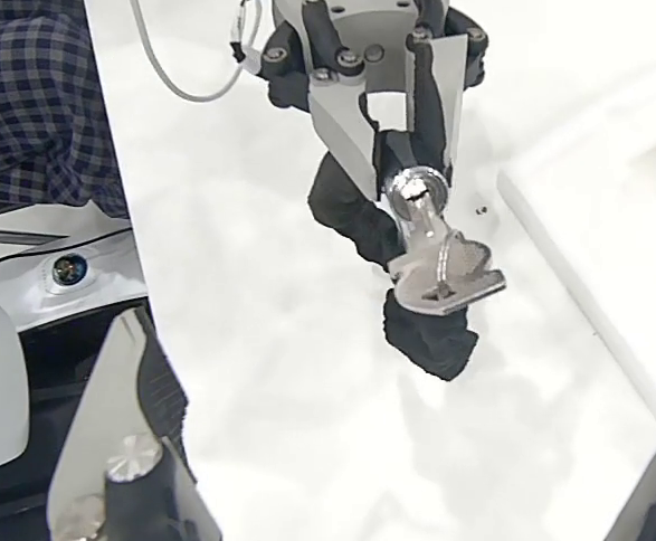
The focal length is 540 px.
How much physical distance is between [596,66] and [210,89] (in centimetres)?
35.0

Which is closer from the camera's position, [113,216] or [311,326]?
[311,326]

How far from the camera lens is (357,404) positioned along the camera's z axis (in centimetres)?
42.6

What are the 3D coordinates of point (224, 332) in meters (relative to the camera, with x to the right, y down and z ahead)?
(-0.086, 0.051, 0.469)

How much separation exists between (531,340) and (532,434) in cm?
7.2

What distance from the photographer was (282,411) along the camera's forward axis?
441mm

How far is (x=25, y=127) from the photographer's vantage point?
65.8 centimetres

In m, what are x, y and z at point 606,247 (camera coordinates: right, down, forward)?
(0.205, -0.018, 0.369)

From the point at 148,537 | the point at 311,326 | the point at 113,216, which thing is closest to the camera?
the point at 148,537

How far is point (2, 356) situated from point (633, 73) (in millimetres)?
569

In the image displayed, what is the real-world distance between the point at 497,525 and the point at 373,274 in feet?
0.716

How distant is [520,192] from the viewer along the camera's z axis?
0.391 meters

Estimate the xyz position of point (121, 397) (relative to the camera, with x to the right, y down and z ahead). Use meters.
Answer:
(-0.037, 0.023, 0.104)

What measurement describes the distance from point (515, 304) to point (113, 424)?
14.13 inches

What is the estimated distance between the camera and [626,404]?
0.369 meters

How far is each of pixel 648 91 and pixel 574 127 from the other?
0.245 feet

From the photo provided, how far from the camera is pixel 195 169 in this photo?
1.673ft

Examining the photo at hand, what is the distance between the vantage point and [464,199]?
43.8 centimetres

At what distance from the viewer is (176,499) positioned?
0.082 metres

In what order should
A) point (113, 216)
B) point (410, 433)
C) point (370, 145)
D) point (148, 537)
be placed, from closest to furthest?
1. point (148, 537)
2. point (370, 145)
3. point (410, 433)
4. point (113, 216)

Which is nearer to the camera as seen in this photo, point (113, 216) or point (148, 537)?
point (148, 537)

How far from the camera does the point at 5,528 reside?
2.502ft

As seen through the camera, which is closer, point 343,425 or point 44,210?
point 343,425
